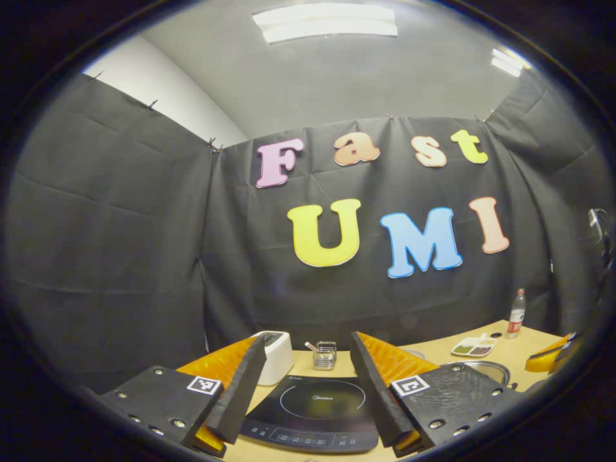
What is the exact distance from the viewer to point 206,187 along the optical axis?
1269 mm

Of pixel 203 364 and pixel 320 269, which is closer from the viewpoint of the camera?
pixel 203 364

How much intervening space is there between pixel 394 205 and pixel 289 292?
27.18 inches

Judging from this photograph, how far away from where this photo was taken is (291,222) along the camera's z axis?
102.4 centimetres

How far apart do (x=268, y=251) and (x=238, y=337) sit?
1.804ft

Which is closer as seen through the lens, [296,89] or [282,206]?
[282,206]

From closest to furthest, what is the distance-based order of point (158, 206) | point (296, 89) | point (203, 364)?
point (203, 364) < point (158, 206) < point (296, 89)

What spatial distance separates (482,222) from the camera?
773 mm

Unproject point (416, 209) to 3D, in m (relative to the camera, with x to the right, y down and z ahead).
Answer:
(0.522, -0.120, 0.892)

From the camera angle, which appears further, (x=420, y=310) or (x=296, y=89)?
(x=296, y=89)

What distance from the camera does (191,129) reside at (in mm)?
1493

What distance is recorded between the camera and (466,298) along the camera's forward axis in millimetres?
701

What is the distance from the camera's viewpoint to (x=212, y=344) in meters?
0.908

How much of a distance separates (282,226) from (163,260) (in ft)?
2.146

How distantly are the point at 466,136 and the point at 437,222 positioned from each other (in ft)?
2.596

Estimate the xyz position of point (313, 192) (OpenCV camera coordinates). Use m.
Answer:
(0.028, -0.232, 1.060)

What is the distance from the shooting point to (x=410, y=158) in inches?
38.60

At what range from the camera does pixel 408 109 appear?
183.7 centimetres

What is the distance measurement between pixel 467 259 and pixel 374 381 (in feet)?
3.258

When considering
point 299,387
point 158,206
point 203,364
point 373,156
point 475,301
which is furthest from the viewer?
point 373,156

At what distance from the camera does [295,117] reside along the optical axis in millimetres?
2274

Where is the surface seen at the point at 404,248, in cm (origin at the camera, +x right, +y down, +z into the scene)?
(43.6, 8.9, 85.2)

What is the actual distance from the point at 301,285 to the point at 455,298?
0.734 metres
